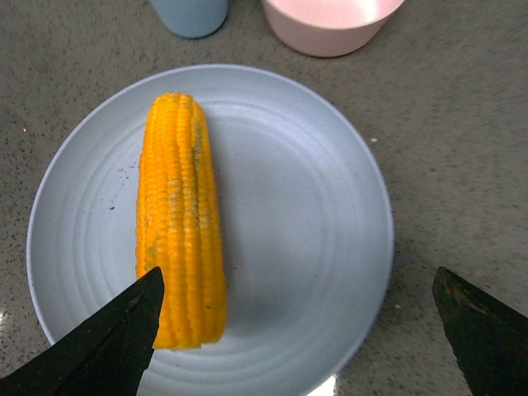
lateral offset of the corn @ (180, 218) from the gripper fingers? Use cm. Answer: left by 5.3
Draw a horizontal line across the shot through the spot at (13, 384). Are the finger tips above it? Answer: yes
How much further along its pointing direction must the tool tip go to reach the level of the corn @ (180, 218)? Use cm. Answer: 7.3
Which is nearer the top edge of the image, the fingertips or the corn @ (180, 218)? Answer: the corn @ (180, 218)
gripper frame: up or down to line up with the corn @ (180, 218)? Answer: down
